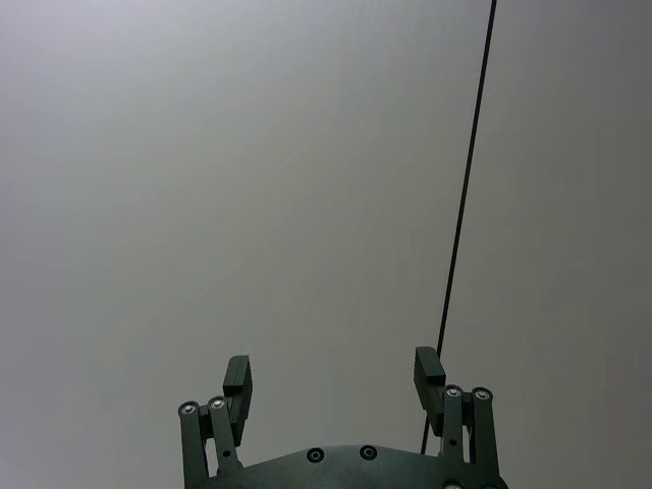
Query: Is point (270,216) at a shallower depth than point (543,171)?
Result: no
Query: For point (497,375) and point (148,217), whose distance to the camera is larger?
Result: point (148,217)
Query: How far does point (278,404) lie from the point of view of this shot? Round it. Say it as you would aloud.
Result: forty-two centimetres
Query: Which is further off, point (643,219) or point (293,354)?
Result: point (293,354)
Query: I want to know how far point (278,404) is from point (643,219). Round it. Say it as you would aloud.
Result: thirty-seven centimetres
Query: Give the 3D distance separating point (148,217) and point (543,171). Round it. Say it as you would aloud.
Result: forty-one centimetres
